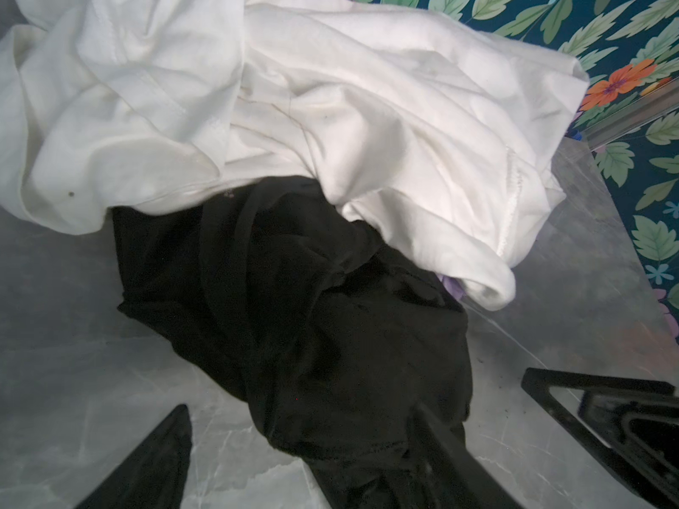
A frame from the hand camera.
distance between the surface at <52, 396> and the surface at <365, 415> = 6 in
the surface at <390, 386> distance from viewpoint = 5 in
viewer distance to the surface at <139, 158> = 5 in
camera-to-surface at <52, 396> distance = 5 in
